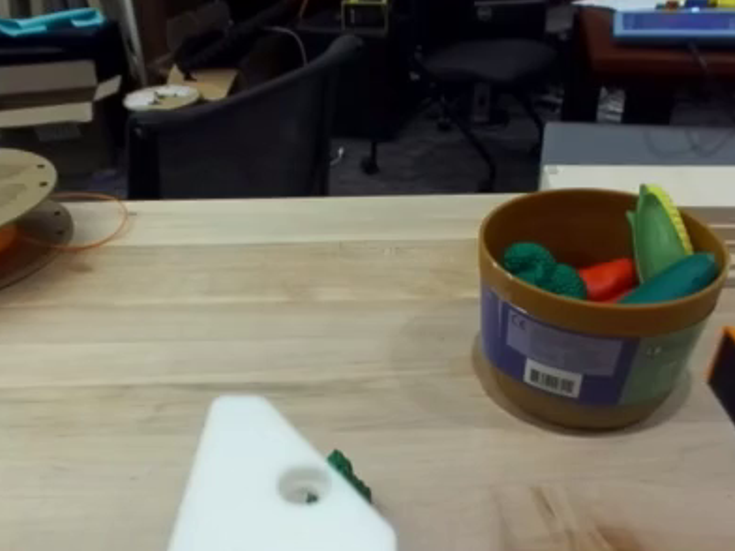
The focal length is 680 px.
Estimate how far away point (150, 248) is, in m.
0.584
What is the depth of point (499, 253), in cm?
42.8
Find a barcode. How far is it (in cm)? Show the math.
Pixel: (550, 379)
Edges: (523, 370), (580, 388)
Apparent size = sqrt((580 - 523)**2 + (388 - 370)**2) = 60 px
Real size ~ 3.2 cm
Distance = focal length * real size / apparent size = 680 * 3.2 / 60 = 36.3 cm
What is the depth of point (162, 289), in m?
0.532
